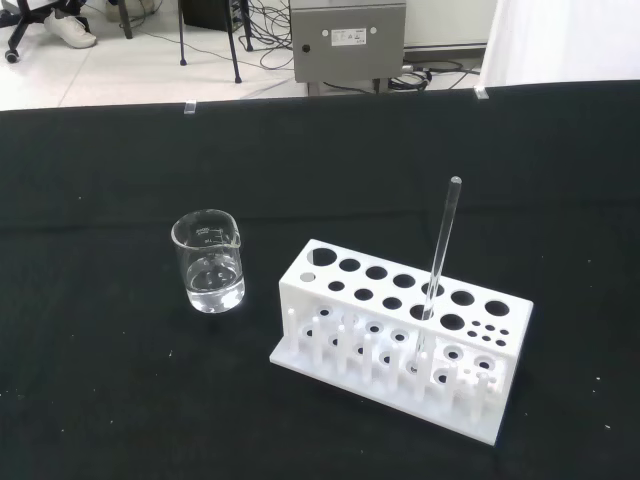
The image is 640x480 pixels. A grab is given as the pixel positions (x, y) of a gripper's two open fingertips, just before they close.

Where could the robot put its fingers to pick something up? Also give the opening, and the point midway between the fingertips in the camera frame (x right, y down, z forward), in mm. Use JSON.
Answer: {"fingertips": [[166, 256], [248, 241]], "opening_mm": 88, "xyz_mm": [-124, 9, 658]}

